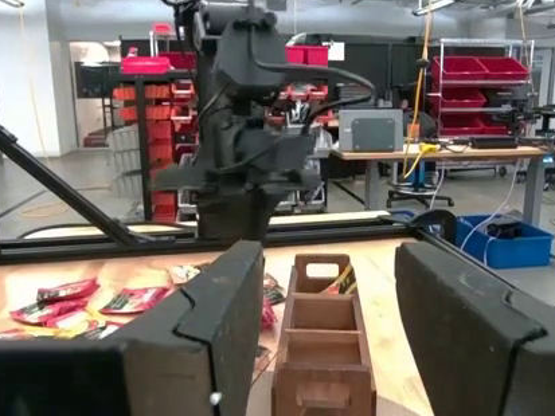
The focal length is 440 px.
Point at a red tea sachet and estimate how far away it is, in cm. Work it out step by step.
Location: (35, 314)
Edge pixels: (11, 315), (73, 311)
Apparent size = √((73 − 11)² + (315 − 311)²) = 62 px
True size ≈ 7.2 cm
Depth = focal length × true size ÷ apparent size = 440 × 7.2 ÷ 62 = 51.1 cm
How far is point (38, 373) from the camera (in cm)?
3.5
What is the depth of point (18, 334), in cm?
48.8
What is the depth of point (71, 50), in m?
4.974
